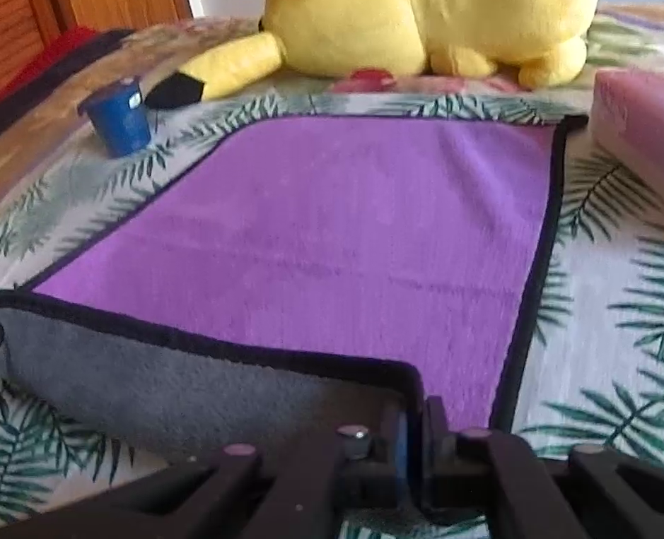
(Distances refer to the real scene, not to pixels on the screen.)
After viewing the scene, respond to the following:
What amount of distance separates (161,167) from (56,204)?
11.8 centimetres

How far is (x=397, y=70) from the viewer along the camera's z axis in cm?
54.2

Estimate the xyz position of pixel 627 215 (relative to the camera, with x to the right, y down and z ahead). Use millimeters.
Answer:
(175, -34, 276)

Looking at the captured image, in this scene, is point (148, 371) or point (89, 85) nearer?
point (148, 371)

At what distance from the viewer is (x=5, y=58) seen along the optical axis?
2.486ft

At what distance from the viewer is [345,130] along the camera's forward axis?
0.416 m

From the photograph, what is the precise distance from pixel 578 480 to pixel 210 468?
0.062m

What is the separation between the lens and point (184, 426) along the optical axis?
17.4 centimetres

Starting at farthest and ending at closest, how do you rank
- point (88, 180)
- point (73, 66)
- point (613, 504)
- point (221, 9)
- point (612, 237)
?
point (221, 9) > point (73, 66) > point (88, 180) > point (612, 237) > point (613, 504)

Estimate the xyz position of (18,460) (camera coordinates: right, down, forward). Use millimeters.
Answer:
(-172, 97, 230)

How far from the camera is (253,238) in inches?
12.77

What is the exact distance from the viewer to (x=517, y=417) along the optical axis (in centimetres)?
19.6

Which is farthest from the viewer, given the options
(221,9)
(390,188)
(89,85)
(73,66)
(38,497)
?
(221,9)

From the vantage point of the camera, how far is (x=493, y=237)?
0.908 ft

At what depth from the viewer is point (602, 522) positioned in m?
0.063

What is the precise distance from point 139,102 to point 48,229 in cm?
15.7

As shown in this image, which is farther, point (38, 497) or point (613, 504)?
point (38, 497)

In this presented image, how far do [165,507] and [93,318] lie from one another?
13.5cm

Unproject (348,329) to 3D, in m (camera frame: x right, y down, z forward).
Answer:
(0.008, 0.029, 0.249)

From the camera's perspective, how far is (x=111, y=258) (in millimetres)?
344

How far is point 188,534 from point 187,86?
0.571m

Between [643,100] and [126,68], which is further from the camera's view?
[126,68]

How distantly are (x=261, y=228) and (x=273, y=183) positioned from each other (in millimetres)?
54
